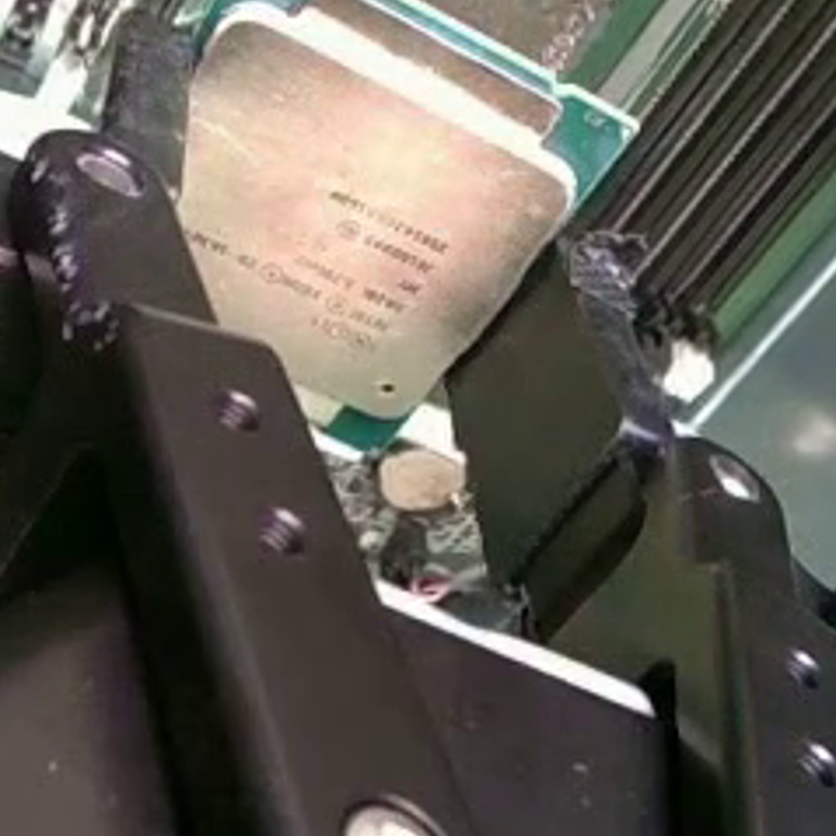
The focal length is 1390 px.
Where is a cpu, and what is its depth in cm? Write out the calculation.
Pixel: (372, 225)
Edges: (190, 94), (493, 313)
Apparent size = √((493 - 190)² + (313 - 94)²) = 374 px
Physical size ≈ 4.2 cm
Distance from the camera = focal length × physical size / apparent size = 1390 × 4.2 / 374 = 15.6 cm
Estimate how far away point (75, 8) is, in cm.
24.7
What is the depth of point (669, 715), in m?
0.093
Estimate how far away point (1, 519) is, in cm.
10.1
